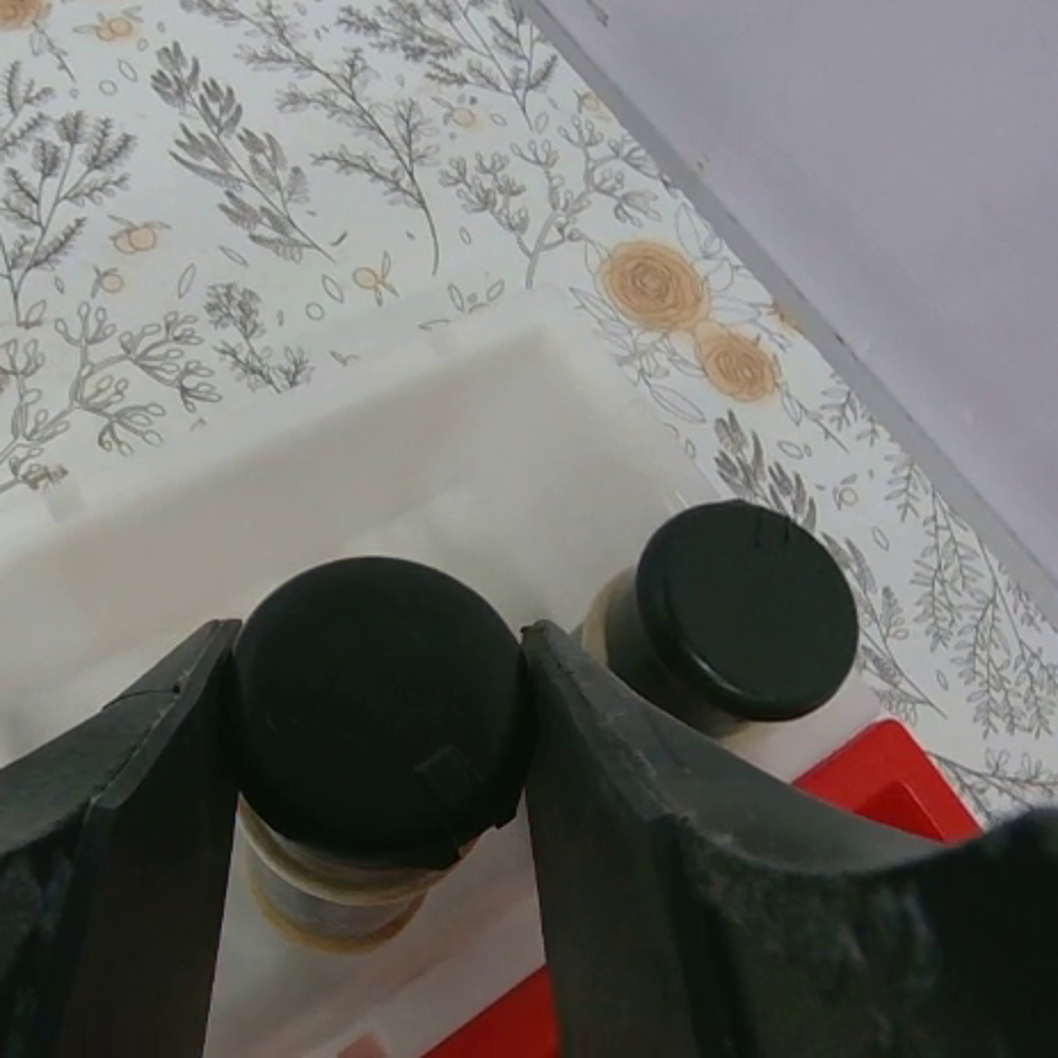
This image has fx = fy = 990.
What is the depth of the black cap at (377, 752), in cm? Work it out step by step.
True size ≈ 3.9 cm
Opposite edges: (366, 860), (397, 560)
Apparent size = √((397 - 366)² + (860 - 560)²) = 302 px
Depth = focal length · true size / apparent size = 990 · 3.9 / 302 = 12.8 cm
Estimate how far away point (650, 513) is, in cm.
22.8
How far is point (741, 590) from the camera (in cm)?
17.3
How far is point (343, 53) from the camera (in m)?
0.374
